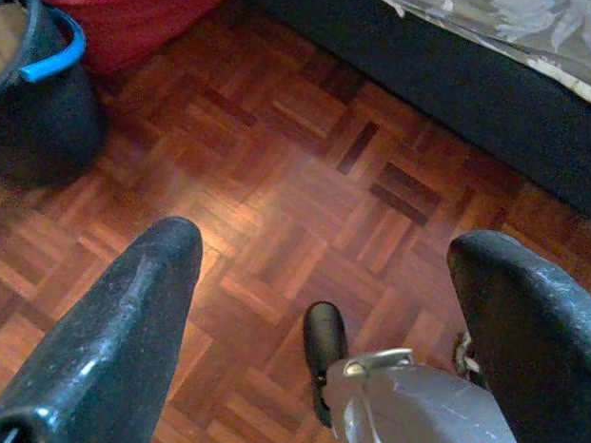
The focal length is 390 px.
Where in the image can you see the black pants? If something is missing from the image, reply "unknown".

unknown

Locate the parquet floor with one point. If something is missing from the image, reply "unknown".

column 276, row 175

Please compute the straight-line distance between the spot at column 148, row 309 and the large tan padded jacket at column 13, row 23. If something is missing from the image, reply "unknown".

unknown

